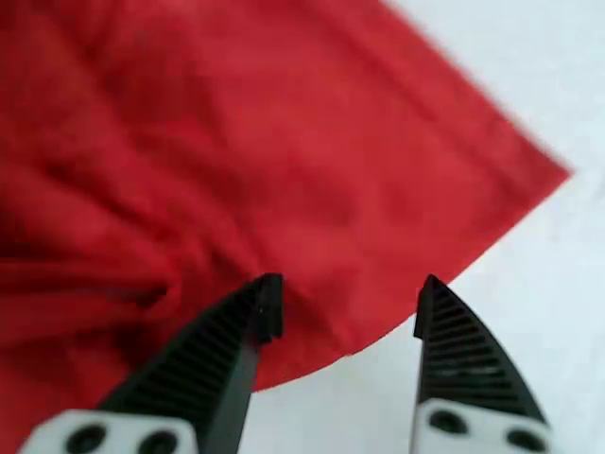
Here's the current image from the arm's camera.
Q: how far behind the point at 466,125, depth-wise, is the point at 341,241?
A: 2.1 centimeters
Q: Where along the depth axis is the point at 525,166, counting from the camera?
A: 13.3 centimeters
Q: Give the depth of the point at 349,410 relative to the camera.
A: 16.8 centimeters
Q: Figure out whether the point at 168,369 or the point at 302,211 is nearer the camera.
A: The point at 168,369
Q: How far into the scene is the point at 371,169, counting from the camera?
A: 14.9 centimeters
